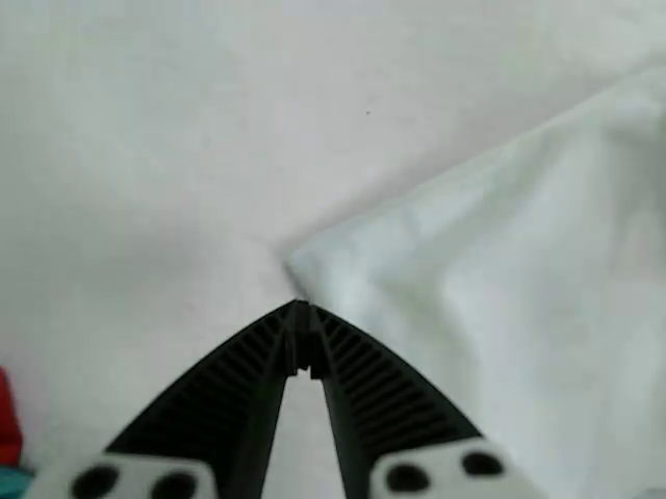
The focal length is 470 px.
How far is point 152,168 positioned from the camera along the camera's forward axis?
0.187 meters

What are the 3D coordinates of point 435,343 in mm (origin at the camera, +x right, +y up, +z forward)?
(44, -40, 200)

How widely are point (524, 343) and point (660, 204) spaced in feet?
0.243

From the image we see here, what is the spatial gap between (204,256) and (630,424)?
0.648ft

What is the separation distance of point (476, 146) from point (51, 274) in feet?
0.596

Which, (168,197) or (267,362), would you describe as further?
(168,197)

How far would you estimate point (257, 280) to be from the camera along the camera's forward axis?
196 millimetres

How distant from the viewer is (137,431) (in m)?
0.085

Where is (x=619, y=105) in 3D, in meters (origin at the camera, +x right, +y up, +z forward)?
(0.104, 0.052, 0.171)

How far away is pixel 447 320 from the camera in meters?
0.197

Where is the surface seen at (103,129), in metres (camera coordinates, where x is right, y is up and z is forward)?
(-0.089, 0.047, 0.184)

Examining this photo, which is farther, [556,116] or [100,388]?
[100,388]

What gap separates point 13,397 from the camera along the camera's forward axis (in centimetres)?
21.6

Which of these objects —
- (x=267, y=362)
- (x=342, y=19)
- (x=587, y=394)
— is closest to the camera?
(x=267, y=362)

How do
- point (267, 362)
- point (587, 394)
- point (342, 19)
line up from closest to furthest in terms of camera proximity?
point (267, 362), point (342, 19), point (587, 394)

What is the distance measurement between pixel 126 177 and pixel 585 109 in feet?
0.578

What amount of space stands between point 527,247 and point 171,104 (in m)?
0.149

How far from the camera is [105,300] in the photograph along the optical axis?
20.2 cm

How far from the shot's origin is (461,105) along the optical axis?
17.4 centimetres

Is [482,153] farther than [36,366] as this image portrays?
No

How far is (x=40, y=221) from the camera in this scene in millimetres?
195

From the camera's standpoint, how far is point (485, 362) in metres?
0.201
